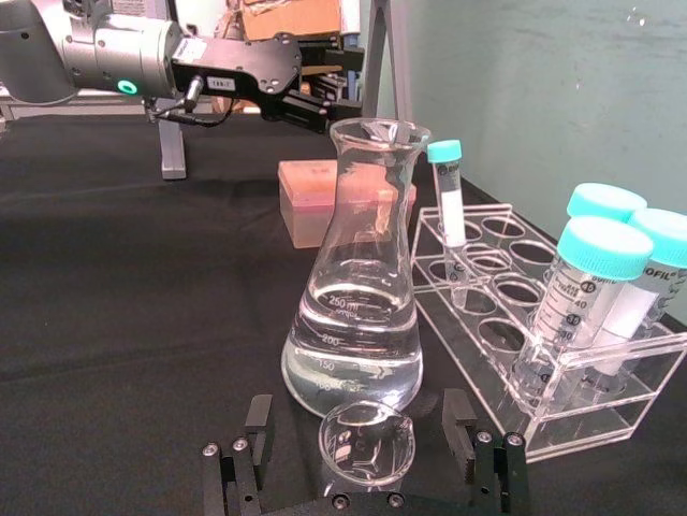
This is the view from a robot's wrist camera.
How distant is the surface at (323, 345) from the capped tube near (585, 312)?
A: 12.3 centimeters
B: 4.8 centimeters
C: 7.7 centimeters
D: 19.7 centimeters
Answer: A
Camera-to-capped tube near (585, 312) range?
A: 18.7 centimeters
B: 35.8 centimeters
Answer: A
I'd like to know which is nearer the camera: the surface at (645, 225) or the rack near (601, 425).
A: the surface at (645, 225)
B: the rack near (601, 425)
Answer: A
